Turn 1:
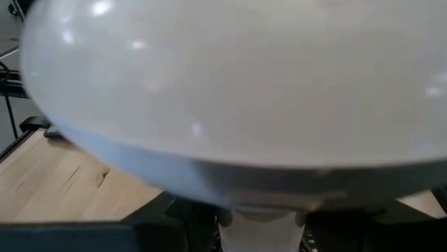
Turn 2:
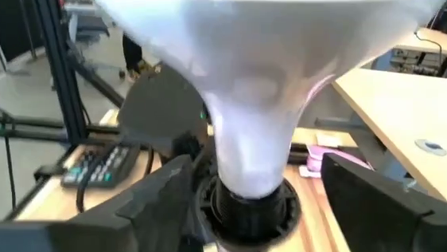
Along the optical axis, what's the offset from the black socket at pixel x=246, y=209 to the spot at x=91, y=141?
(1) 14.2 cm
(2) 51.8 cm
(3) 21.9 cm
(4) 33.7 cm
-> (2)
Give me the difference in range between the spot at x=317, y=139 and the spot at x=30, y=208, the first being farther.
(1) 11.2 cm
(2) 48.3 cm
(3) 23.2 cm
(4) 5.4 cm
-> (3)
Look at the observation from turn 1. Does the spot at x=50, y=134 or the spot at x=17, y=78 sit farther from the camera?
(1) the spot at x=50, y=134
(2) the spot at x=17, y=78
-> (2)
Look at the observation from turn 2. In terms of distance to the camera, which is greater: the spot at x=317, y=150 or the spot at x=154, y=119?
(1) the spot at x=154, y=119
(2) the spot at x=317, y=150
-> (2)
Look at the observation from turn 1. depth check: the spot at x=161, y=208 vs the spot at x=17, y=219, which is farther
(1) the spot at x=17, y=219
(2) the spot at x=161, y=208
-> (1)
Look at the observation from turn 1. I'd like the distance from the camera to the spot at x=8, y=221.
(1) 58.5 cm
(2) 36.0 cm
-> (2)
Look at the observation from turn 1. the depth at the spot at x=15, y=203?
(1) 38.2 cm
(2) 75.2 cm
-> (1)
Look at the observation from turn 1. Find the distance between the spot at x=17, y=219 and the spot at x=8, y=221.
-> 1.2 cm
